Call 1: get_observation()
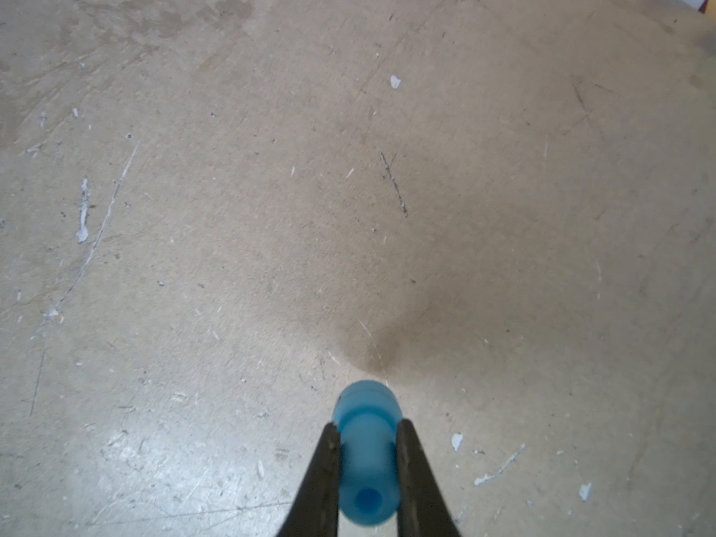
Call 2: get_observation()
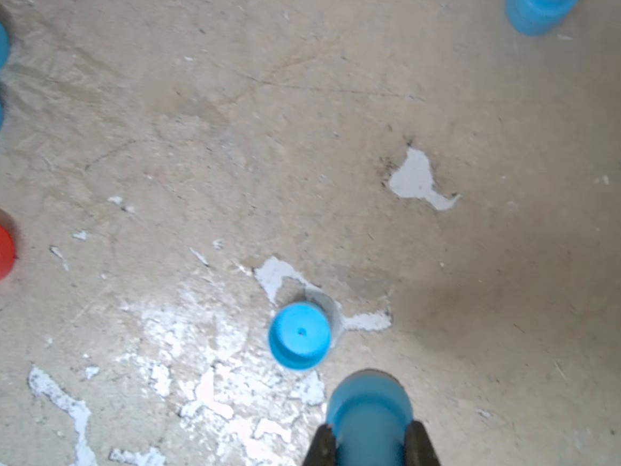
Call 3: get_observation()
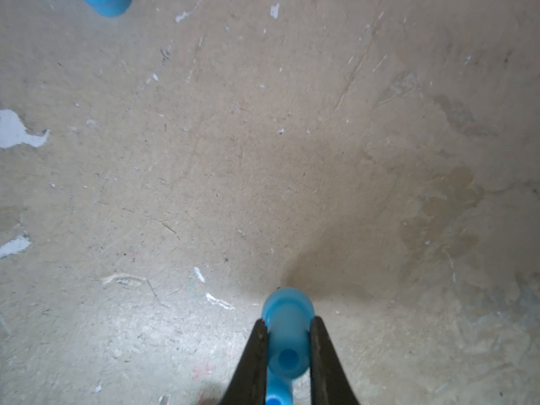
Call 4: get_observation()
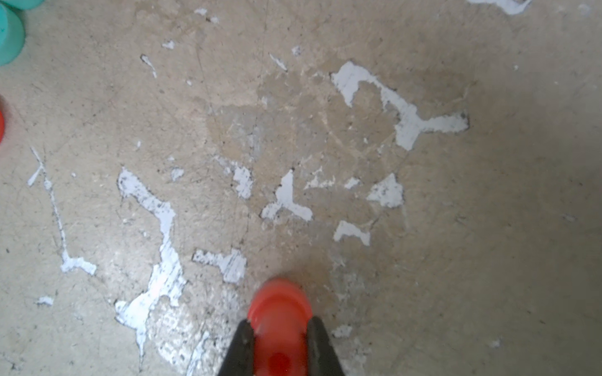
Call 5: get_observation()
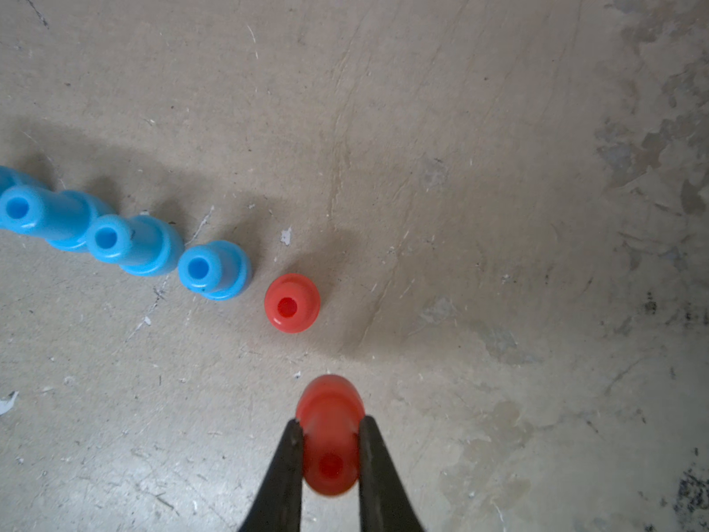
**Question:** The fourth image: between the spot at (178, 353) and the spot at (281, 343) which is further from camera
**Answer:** the spot at (178, 353)

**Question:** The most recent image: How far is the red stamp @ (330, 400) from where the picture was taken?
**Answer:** 102 millimeters

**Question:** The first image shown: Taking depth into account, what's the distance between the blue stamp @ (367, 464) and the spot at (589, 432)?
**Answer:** 138 millimeters

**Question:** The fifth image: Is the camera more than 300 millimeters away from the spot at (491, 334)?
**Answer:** no

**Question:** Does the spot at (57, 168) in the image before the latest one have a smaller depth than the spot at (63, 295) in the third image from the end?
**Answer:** yes

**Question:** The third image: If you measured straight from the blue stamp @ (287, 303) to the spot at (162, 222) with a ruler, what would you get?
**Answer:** 84 millimeters

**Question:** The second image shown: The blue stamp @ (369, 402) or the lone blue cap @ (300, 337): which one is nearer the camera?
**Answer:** the blue stamp

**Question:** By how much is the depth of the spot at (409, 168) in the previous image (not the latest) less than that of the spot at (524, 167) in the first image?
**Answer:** 22 millimeters

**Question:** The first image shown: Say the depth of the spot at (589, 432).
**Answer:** 151 millimeters

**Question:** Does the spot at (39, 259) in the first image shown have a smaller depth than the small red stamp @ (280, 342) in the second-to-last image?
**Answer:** no

